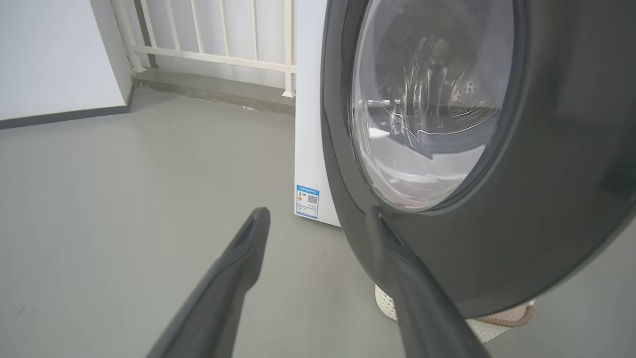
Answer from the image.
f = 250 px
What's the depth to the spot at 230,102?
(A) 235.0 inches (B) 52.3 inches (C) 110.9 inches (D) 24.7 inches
(B)
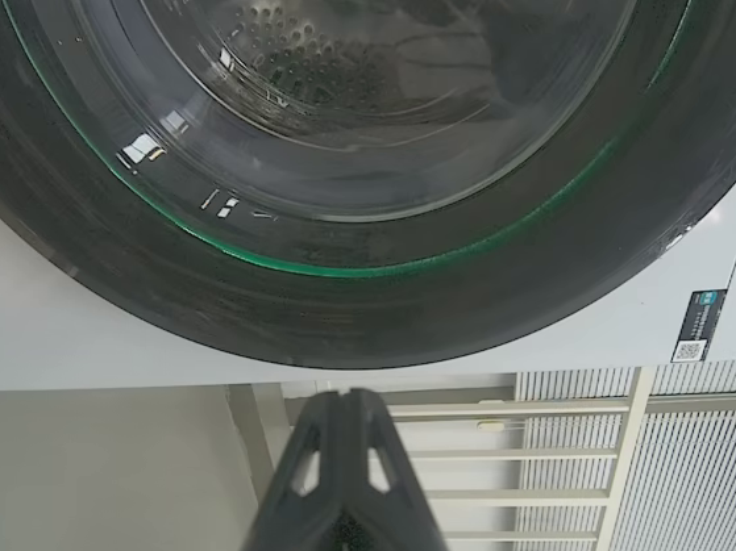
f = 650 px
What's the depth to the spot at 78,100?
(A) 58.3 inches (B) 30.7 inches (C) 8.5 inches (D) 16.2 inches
(D)
